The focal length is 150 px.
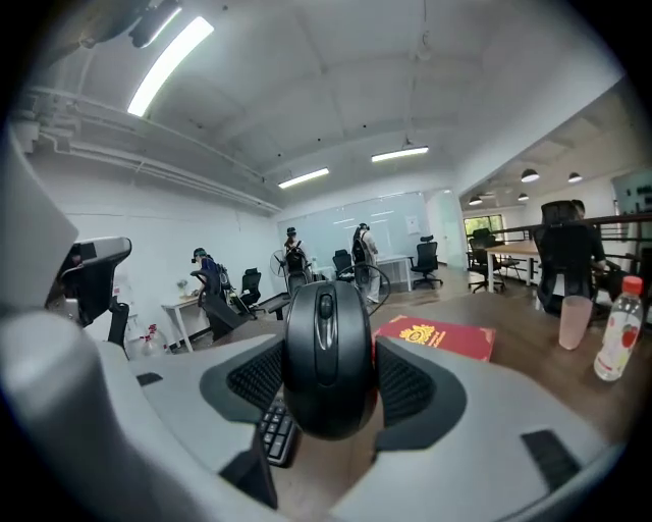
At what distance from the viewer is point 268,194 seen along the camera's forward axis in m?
4.61

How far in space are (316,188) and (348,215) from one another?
54.63 inches

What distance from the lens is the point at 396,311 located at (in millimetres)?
633

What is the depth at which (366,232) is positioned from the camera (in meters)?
2.86

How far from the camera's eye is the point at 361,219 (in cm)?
414.7

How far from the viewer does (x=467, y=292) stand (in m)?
2.23

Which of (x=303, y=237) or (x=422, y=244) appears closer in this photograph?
(x=422, y=244)

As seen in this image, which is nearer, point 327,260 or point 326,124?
point 326,124

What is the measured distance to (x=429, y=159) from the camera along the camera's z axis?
11.324ft

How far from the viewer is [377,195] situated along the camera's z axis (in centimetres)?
398.0

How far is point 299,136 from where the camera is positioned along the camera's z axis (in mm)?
2903

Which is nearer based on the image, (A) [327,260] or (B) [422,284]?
(B) [422,284]

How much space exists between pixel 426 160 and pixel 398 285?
362.6 cm

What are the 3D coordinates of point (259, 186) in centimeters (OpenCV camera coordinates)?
(-214.4, -233.2, 424.2)

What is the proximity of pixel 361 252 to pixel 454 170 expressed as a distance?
3.74 metres

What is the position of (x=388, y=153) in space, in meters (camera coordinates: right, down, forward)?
(1.226, -2.216, 2.661)

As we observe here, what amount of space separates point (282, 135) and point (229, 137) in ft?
3.72

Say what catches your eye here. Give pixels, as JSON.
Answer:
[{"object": "black mouse", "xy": [326, 358]}]
